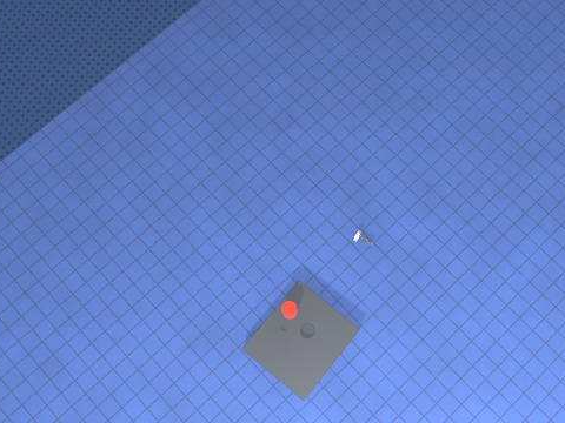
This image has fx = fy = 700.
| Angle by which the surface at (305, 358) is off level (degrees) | 0° |
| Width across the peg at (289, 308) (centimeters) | 1.7cm |
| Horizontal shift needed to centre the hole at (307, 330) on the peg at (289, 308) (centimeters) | 3.0cm |
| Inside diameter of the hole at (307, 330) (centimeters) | 1.7cm |
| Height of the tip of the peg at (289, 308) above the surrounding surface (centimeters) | 2.6cm |
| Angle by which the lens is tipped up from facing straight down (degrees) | 16° |
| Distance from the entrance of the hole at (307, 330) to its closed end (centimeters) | 0.7cm |
